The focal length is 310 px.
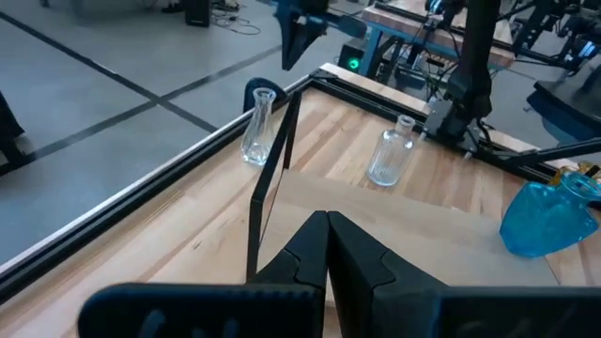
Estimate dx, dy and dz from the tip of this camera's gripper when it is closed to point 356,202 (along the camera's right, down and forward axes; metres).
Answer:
(0.070, 0.027, 0.346)

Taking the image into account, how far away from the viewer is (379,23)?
167.9 cm

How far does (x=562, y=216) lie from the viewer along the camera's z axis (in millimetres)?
376

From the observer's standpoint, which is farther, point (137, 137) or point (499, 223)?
point (137, 137)

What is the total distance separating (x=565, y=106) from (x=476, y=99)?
184.3 centimetres

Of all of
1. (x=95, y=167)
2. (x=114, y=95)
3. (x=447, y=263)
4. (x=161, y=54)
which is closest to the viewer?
(x=447, y=263)

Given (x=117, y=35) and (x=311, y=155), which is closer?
(x=311, y=155)

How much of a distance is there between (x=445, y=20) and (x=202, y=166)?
5.277ft

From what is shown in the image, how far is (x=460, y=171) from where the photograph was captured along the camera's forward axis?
25.48 inches

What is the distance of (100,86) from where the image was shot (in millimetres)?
2134

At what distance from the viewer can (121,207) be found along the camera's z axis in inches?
16.35

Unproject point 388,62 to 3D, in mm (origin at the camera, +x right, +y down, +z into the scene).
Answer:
(768, -977, 2716)

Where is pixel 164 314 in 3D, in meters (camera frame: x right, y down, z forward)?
(-0.016, 0.017, 0.035)

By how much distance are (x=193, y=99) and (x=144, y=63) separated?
26.14 inches

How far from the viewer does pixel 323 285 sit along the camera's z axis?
0.06 meters

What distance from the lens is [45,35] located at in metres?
2.54

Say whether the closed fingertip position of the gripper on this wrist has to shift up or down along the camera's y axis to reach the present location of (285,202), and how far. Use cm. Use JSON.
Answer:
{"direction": "down", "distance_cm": 2.4}

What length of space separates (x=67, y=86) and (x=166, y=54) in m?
0.87

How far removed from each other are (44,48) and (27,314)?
2930 millimetres

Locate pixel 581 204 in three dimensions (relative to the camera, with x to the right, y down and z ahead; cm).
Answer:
(34.0, 4.0, 36.7)

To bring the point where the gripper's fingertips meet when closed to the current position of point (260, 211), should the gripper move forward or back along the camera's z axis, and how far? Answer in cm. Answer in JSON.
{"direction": "forward", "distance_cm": 14.3}

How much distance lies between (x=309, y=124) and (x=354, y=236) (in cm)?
60.6

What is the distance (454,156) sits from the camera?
0.69 m

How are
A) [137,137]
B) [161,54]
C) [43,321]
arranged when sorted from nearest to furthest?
[43,321] → [137,137] → [161,54]

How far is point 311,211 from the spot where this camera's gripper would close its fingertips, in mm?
319

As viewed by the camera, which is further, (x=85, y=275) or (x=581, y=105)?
(x=581, y=105)

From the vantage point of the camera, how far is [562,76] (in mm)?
2230
